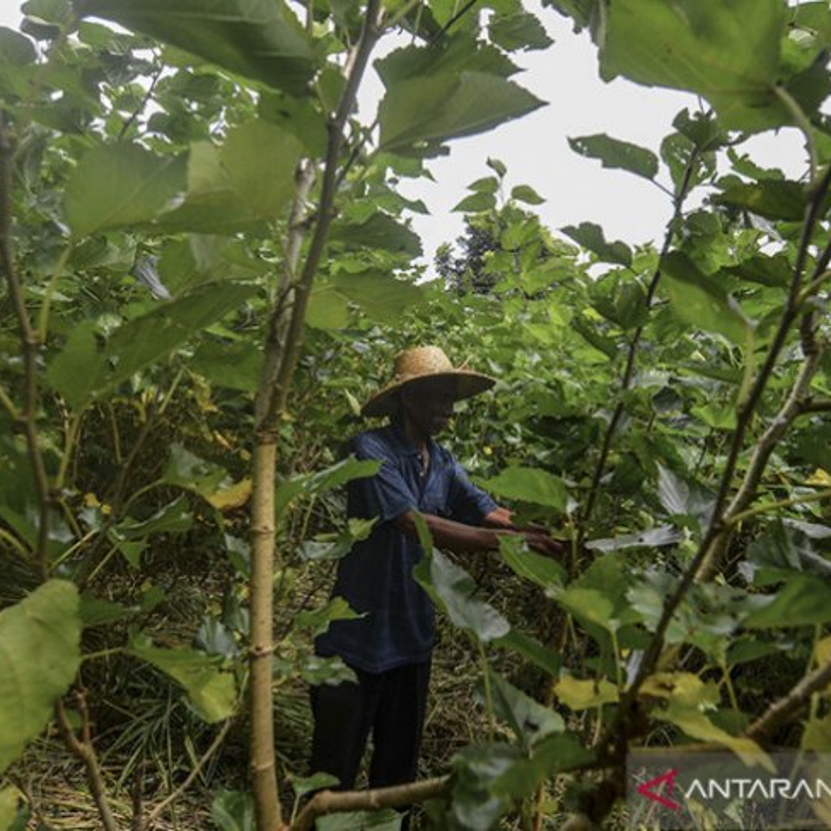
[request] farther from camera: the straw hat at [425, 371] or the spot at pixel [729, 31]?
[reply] That's the straw hat at [425, 371].
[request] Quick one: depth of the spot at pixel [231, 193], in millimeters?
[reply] 801 mm.
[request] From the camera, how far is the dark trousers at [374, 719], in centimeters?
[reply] 243.8 cm or so.
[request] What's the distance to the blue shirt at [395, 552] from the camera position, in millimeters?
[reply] 2250 mm or so.
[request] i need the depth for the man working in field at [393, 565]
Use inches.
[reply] Close to 88.1 in.
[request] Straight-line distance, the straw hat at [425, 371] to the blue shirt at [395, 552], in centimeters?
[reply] Roughly 50.8 cm in a straight line.
